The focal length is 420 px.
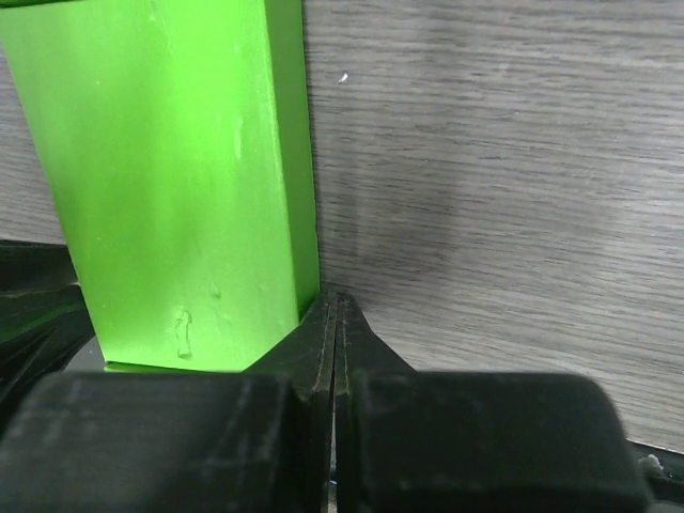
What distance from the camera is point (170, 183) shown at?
11.9cm

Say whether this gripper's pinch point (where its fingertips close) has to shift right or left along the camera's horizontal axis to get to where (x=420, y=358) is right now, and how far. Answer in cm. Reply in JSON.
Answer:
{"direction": "right", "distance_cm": 3.1}

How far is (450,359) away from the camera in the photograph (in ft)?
0.49

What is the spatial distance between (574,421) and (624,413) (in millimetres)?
134

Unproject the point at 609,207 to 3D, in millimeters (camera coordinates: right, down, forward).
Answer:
(74, -13, 115)

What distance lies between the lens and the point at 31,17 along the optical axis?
0.11 meters

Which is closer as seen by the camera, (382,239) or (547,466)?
(547,466)

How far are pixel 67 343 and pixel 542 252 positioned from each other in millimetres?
166

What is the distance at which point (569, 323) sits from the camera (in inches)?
5.15

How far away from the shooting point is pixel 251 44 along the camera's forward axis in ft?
0.33

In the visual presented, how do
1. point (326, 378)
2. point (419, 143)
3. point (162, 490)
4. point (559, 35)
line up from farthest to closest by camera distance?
point (419, 143), point (559, 35), point (326, 378), point (162, 490)

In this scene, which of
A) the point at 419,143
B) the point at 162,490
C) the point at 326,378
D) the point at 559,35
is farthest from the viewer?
the point at 419,143

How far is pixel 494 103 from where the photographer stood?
114 millimetres

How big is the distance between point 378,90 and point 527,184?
0.166ft

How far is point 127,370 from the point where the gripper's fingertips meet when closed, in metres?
0.08

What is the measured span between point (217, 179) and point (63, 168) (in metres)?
0.05

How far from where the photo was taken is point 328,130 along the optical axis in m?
0.13

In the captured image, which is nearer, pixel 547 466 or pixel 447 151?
pixel 547 466

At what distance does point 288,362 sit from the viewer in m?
0.09

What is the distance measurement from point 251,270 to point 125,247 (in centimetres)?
4.3

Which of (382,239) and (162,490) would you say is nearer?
(162,490)

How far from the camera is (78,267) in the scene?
5.48 inches

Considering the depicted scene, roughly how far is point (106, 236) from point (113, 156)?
2.7 centimetres

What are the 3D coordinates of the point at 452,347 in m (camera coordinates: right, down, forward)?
(0.038, 0.032, 0.147)

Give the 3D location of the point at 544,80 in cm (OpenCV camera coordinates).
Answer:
(5.2, -4.6, 10.8)

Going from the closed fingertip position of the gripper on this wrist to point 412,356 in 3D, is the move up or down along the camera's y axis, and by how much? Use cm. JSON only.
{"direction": "down", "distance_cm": 1.9}

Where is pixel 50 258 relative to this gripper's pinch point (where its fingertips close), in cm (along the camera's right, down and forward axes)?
(-11.0, -1.7, 1.0)
